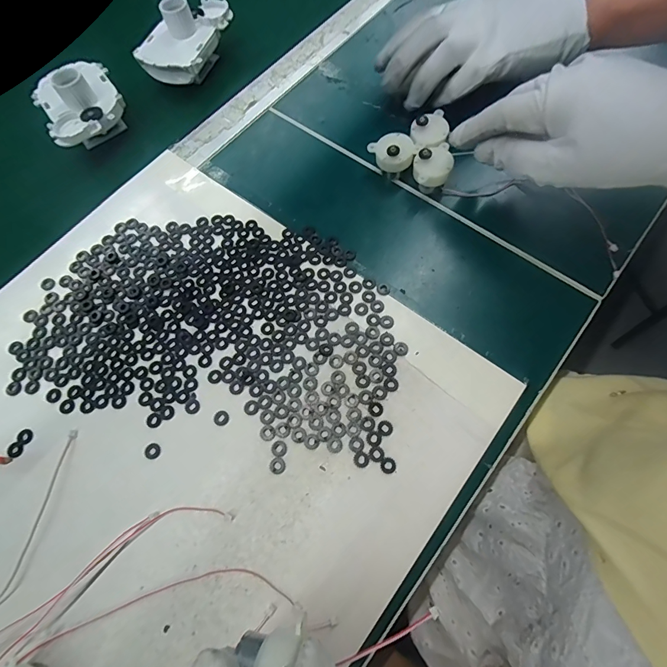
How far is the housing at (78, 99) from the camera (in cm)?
36.0
